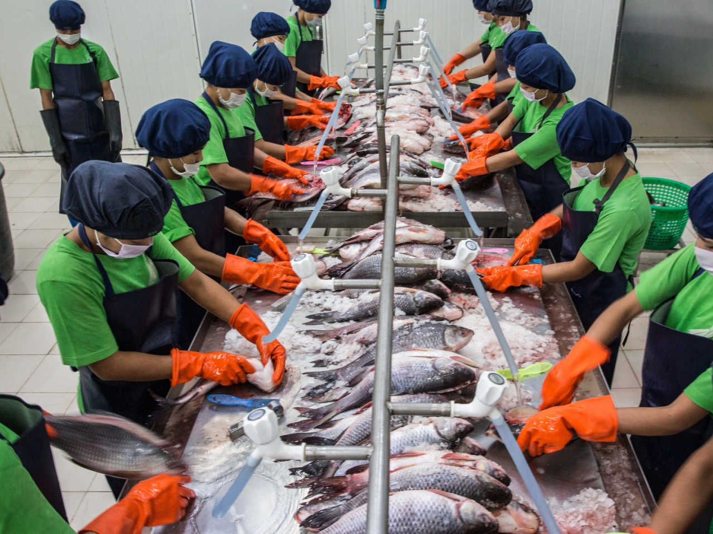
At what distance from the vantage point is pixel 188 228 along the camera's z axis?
2.86m

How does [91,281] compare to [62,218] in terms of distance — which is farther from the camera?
[62,218]

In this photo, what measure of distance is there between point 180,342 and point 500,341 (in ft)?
5.91

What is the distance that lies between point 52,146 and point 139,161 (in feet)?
7.97

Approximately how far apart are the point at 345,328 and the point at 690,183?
559 centimetres

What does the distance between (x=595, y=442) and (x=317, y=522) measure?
100 cm

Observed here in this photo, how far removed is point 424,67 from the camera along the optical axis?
167 inches

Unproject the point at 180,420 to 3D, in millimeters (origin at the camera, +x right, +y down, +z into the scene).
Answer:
(-661, 582, 2234)

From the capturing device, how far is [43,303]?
2101 mm

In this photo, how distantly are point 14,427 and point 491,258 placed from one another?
89.3 inches

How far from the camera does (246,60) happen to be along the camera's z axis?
3.38m

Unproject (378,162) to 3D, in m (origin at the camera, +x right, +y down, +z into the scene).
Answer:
(0.15, -0.69, 3.79)

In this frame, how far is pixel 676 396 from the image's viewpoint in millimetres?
2045

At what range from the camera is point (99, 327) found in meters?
2.13

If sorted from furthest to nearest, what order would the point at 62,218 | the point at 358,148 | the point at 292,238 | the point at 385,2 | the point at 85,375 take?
1. the point at 62,218
2. the point at 358,148
3. the point at 292,238
4. the point at 385,2
5. the point at 85,375

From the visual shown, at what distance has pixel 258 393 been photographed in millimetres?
2319

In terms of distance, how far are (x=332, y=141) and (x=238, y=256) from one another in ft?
6.03

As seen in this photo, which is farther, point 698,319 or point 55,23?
point 55,23

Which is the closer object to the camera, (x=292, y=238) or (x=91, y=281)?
(x=91, y=281)

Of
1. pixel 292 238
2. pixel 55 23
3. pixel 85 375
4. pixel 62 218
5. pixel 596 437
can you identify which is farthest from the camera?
pixel 62 218

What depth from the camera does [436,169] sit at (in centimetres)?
388

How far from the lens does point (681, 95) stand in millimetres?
7065

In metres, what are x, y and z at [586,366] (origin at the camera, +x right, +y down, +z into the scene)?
(0.87, 0.37, 2.10)
